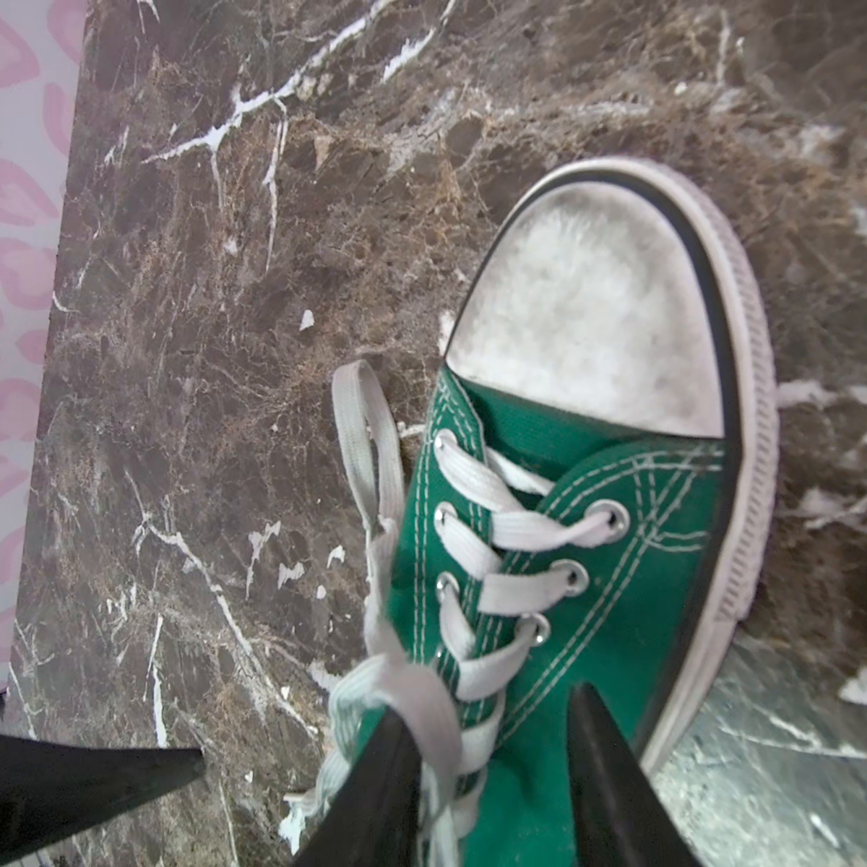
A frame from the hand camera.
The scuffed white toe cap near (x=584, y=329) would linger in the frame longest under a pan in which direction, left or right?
Right
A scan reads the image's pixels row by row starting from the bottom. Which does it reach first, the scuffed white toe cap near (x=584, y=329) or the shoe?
The shoe
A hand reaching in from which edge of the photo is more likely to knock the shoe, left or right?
Right
